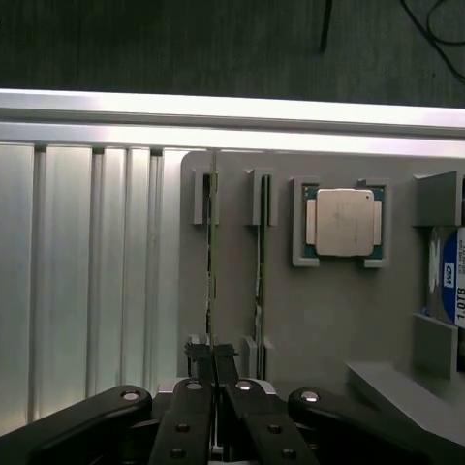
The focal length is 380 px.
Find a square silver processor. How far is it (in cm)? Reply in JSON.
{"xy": [343, 222], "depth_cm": 24.4}
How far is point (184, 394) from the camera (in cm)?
10.2
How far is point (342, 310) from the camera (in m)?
0.258
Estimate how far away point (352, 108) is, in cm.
26.5
